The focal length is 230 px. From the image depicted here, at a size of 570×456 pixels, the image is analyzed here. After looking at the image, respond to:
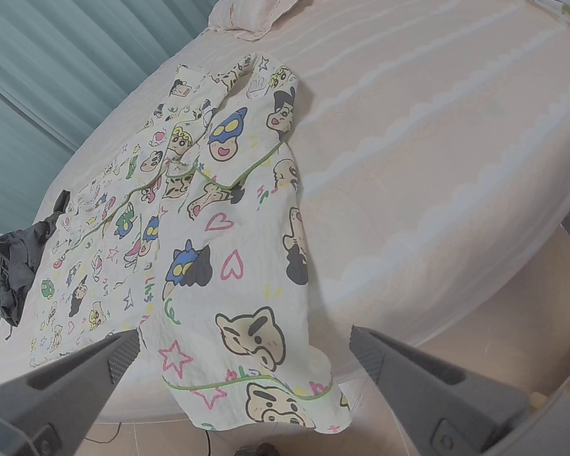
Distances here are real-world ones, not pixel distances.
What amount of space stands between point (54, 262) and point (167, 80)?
0.664 meters

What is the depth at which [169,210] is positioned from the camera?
213 millimetres

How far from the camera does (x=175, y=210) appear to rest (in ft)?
0.686

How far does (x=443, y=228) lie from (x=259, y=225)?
0.400 ft

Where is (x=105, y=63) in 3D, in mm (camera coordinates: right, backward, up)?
(-1113, -959, 1086)

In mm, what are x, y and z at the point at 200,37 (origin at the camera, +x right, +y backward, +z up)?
(-344, -780, 867)

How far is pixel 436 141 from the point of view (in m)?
0.153

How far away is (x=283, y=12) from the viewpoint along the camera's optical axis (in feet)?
1.299

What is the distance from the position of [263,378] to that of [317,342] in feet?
0.129

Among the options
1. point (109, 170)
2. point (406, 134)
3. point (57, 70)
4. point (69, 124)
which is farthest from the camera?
point (69, 124)

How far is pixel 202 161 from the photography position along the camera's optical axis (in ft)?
0.668

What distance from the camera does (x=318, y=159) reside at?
0.615 ft

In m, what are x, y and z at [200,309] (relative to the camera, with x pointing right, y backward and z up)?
(-0.057, -0.145, -0.057)

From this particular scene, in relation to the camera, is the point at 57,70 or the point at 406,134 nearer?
the point at 406,134

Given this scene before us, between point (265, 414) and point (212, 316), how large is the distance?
0.238 feet

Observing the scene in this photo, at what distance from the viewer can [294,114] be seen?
230 millimetres

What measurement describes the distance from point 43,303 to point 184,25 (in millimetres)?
1661

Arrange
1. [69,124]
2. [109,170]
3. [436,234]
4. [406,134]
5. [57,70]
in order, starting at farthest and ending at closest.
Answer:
[69,124]
[57,70]
[109,170]
[406,134]
[436,234]

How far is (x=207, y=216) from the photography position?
0.616 ft

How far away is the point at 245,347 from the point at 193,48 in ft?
3.483

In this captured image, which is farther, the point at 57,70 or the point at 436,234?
the point at 57,70

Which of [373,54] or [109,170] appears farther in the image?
[109,170]

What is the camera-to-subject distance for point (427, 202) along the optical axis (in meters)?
0.140
